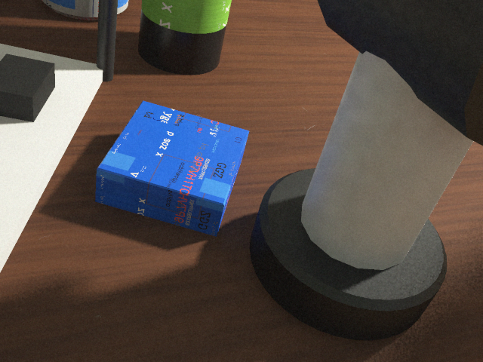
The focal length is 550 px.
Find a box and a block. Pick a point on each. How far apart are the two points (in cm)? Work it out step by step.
Box: at (172, 167), depth ≈ 33.9 cm
Block: at (25, 87), depth ≈ 36.7 cm
Gap in the image plane ≈ 11.6 cm
Depth gap = 36.7 - 33.9 = 2.8 cm
Straight-line distance = √(gap in the image plane² + depth gap²) = √(11.6² + 2.8²) = 11.9 cm
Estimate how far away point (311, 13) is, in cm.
64.8
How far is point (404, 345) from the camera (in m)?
0.307
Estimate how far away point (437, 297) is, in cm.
34.0
